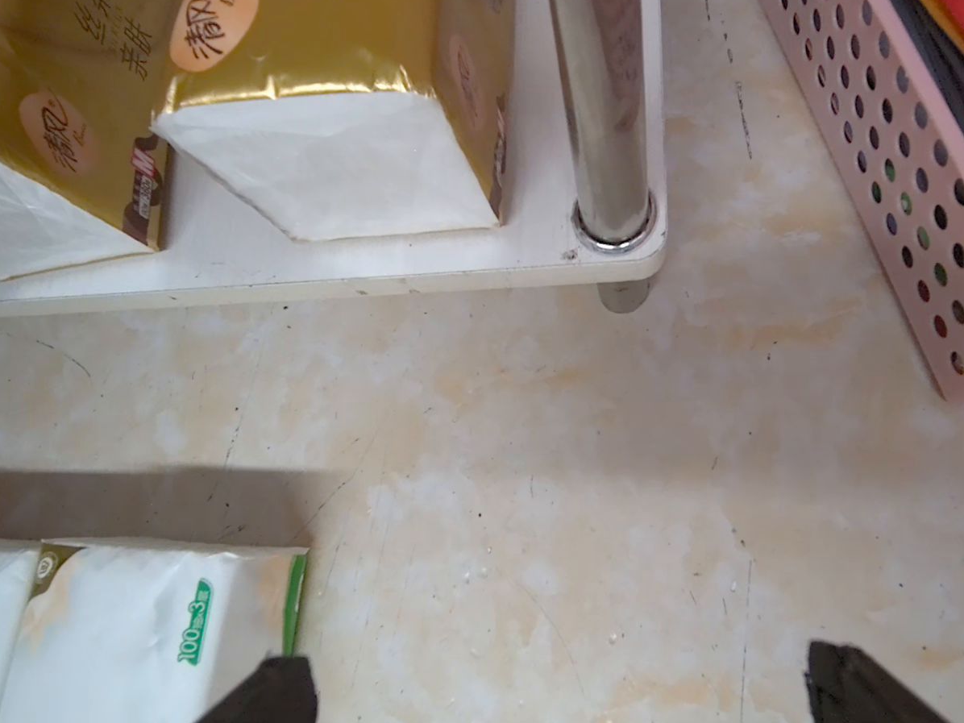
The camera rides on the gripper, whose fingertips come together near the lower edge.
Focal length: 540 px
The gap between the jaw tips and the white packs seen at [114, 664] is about 20.0 centimetres.
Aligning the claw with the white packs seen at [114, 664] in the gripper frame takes 16.4 centimetres left and 8.7 centimetres down.
